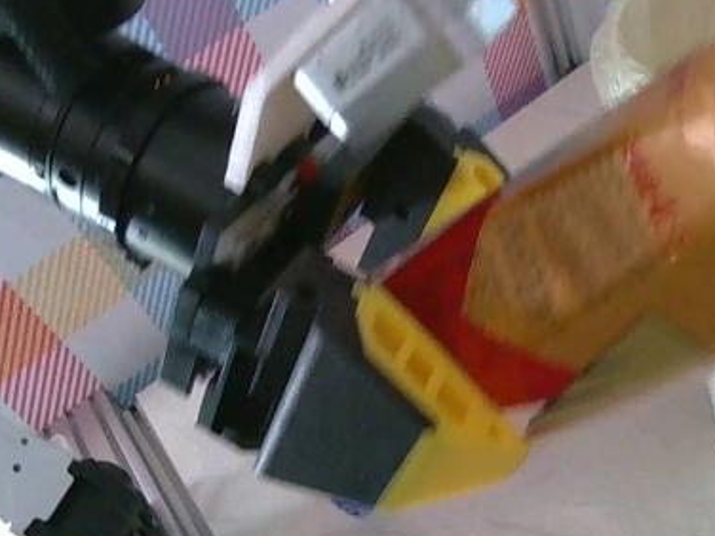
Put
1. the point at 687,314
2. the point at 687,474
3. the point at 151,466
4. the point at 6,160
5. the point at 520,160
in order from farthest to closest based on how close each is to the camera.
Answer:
the point at 520,160 > the point at 151,466 > the point at 687,474 > the point at 6,160 > the point at 687,314

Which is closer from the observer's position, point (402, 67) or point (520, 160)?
point (402, 67)

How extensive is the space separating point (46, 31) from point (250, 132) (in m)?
0.057

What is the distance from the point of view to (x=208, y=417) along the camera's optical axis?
0.202m

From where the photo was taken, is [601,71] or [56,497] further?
[56,497]

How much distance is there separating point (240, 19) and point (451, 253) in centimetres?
67.3

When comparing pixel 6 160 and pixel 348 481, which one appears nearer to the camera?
pixel 348 481

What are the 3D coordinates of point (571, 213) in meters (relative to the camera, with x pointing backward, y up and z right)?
(-0.167, 0.012, 0.048)

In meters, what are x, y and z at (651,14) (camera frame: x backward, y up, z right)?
(-0.372, 0.126, 0.147)

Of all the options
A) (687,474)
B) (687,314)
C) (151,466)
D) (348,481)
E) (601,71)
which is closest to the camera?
(687,314)

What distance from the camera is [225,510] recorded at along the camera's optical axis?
633 millimetres

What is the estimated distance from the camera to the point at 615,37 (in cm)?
33.4

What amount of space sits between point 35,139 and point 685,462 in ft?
1.470

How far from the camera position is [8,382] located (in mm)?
799

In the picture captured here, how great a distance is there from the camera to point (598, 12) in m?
0.930

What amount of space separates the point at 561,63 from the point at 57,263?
2.254 feet

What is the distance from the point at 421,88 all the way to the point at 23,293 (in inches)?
27.55

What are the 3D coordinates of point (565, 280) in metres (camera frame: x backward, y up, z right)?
(-0.167, -0.003, 0.047)

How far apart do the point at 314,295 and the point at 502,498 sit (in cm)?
40.4

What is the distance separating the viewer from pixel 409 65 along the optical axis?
6.69 inches

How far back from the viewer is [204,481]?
2.204 feet

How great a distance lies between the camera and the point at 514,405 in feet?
0.598

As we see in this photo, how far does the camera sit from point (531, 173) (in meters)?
0.181
